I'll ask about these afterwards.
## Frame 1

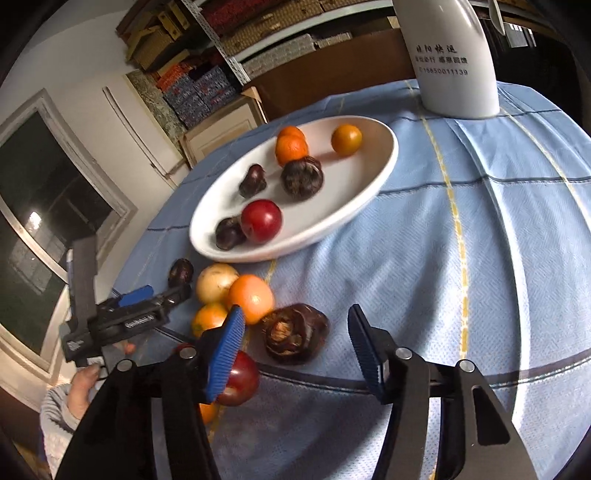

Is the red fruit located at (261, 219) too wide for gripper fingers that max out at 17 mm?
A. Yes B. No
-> A.
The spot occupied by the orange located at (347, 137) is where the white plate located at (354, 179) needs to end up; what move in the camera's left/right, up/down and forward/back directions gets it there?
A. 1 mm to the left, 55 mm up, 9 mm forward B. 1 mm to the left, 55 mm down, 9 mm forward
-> A.
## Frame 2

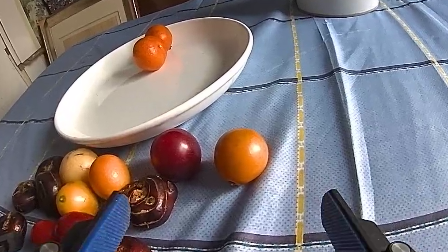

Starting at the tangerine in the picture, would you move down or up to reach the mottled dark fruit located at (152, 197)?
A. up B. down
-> B.
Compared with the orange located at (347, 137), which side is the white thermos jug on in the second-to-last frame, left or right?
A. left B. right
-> B.
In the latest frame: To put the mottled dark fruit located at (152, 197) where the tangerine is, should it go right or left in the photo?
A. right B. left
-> A.
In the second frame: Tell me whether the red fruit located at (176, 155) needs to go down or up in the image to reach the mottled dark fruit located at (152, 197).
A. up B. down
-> B.
